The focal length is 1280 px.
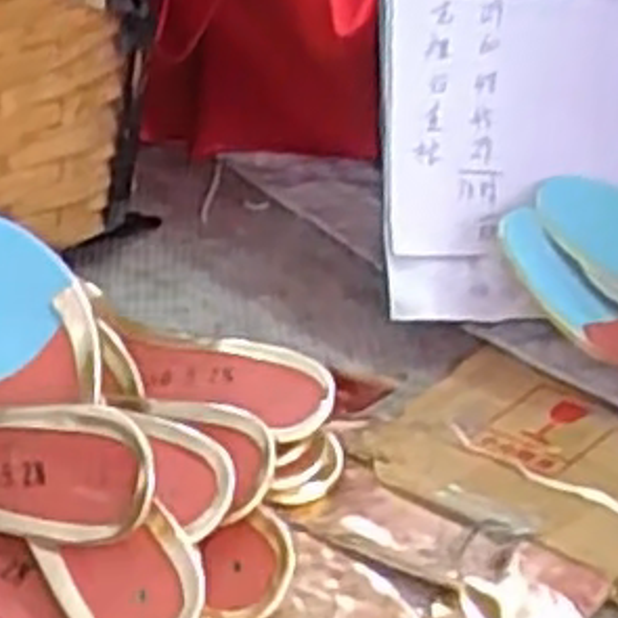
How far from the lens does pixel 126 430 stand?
44.4 cm

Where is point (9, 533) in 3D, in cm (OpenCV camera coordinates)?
(-11.3, 8.4, 47.3)

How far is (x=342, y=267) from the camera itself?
72.0 centimetres

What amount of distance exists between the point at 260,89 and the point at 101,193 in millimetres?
225

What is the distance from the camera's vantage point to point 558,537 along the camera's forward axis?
1.623 feet

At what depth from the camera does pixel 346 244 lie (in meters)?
0.73

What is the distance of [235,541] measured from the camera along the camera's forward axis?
472 millimetres

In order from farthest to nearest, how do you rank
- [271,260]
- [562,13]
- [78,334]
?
[271,260], [562,13], [78,334]

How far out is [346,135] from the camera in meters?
0.83

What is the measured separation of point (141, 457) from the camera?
0.44 meters

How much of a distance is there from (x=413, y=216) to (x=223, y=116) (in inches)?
11.43

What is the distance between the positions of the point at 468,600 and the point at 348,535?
60 mm

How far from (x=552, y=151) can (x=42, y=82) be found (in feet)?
0.78

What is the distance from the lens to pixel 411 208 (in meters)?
0.61

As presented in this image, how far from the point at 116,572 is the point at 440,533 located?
0.439 ft

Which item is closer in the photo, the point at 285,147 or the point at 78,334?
the point at 78,334

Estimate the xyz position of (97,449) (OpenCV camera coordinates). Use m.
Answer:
(-0.075, 0.050, 0.449)

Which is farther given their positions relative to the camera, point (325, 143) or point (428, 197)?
point (325, 143)

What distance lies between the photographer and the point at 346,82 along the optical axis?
795 mm

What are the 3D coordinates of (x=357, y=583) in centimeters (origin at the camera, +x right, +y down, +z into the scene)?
(1.9, 10.5, 48.5)

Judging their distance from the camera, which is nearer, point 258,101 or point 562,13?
point 562,13

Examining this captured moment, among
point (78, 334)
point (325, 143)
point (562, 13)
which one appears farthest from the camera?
point (325, 143)

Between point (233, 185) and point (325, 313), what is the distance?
0.538 ft
